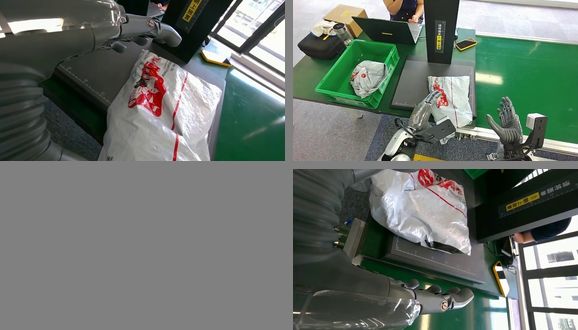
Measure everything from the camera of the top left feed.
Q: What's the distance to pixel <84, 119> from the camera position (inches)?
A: Around 10.8 in.
